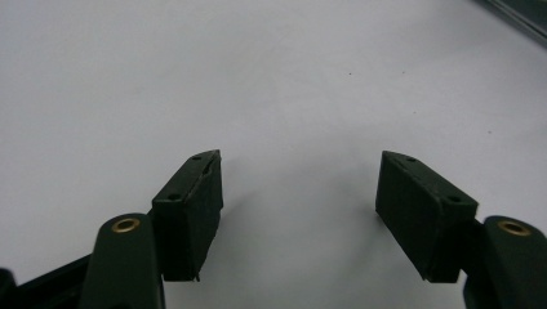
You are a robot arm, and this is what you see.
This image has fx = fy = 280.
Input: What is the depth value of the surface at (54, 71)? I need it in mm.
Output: about 161 mm
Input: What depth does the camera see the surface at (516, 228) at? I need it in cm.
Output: about 6.2 cm
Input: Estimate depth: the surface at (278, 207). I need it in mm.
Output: about 113 mm
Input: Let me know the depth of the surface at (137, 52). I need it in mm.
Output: about 166 mm
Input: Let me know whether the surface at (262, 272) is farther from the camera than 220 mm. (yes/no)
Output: no
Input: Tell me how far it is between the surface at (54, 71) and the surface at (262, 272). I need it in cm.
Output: about 16.4 cm
